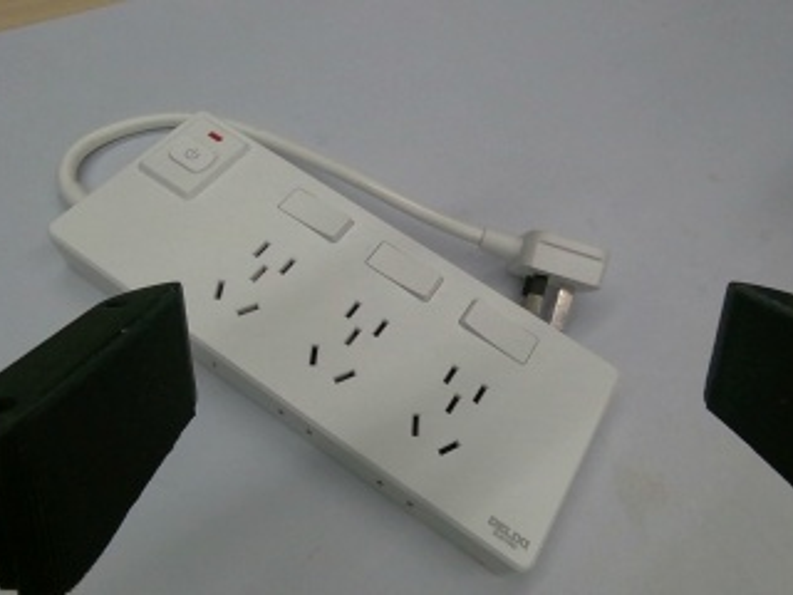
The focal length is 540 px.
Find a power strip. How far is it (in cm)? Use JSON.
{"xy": [407, 368], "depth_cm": 19.7}
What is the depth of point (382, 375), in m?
0.20
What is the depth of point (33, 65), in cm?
26.9
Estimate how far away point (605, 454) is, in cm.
21.8
